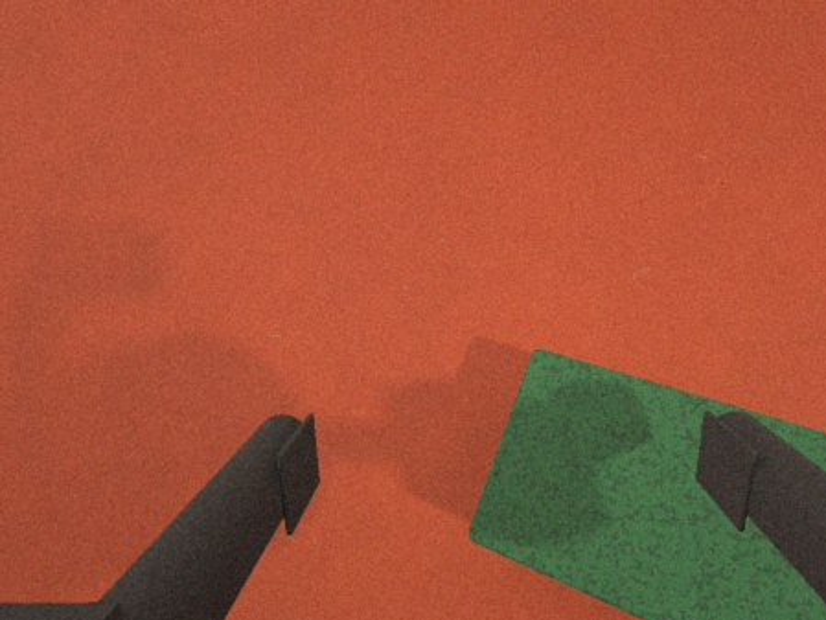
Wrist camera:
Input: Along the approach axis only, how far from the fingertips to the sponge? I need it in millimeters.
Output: 20
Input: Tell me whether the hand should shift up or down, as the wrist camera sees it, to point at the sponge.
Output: down
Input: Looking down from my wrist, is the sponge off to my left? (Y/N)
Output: N
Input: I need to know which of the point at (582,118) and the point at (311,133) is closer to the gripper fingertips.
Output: point at (582,118)
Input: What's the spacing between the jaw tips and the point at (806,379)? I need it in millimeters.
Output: 130
